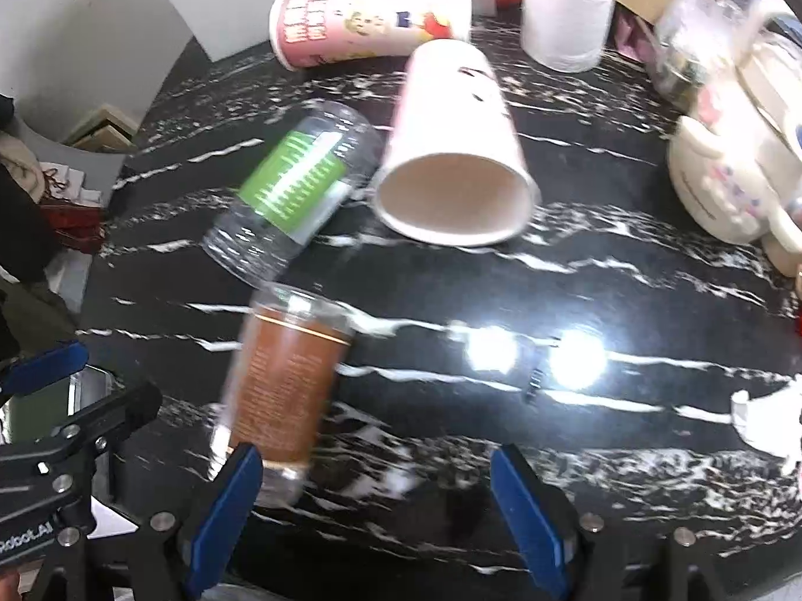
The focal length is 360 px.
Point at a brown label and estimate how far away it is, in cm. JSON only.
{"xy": [288, 371], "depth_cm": 17.2}
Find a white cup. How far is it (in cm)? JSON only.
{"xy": [454, 181], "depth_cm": 19.2}
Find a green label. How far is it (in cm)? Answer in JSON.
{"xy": [288, 184], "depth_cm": 19.4}
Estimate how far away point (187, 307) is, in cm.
27.2
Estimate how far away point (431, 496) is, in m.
0.208
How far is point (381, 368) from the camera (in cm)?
22.5
